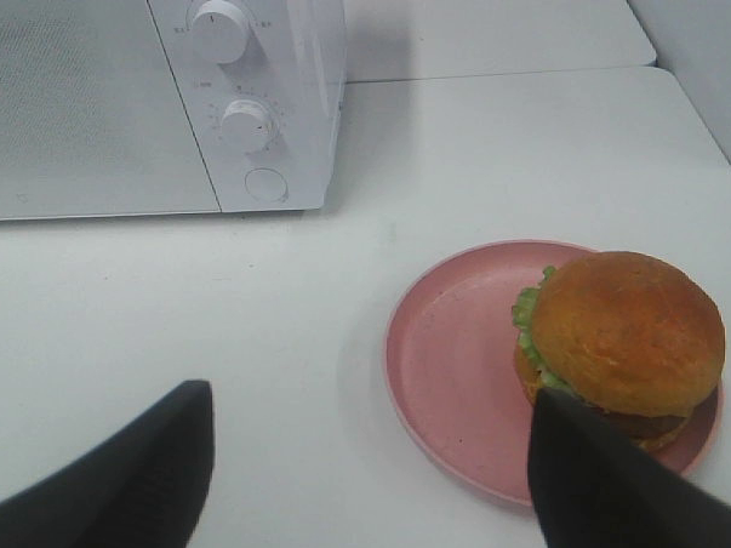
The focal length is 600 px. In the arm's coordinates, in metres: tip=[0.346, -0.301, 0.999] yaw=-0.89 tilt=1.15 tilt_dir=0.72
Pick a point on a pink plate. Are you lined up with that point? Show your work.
Pink plate: at (450, 363)
Where the gripper would land, going straight down: below the image
Offset right in the image ≈ 0.038 m
Offset up in the image ≈ 0.187 m
Image right, in the arm's axes = (cos(yaw), sin(yaw)) = (cos(-0.89), sin(-0.89)) = (0.629, -0.777)
Image up, in the arm's axes = (-sin(yaw), cos(yaw)) = (0.777, 0.629)
Move = offset right × image right + offset up × image up = 0.038 × (0.629, -0.777) + 0.187 × (0.777, 0.629) = (0.169, 0.088) m
New position = tip + move = (0.346, -0.301) + (0.169, 0.088) = (0.515, -0.213) m
Distance to move = √(0.169² + 0.088²) = 0.191 m
Lined up (within 0.02 m)? 0.191 ≥ 0.02, so no
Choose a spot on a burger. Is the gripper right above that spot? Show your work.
Burger: at (626, 334)
Where the gripper would land, going straight down: below the image
Offset right in the image ≈ 0.117 m
Offset up in the image ≈ 0.129 m
Image right, in the arm's axes = (cos(yaw), sin(yaw)) = (cos(-0.89), sin(-0.89)) = (0.629, -0.777)
Image up, in the arm's axes = (-sin(yaw), cos(yaw)) = (0.777, 0.629)
Move = offset right × image right + offset up × image up = 0.117 × (0.629, -0.777) + 0.129 × (0.777, 0.629) = (0.174, -0.010) m
New position = tip + move = (0.346, -0.301) + (0.174, -0.010) = (0.520, -0.311) m
Distance to move = √(0.174² + (-0.010)²) = 0.174 m
Lined up (within 0.02 m)? 0.174 ≥ 0.02, so no
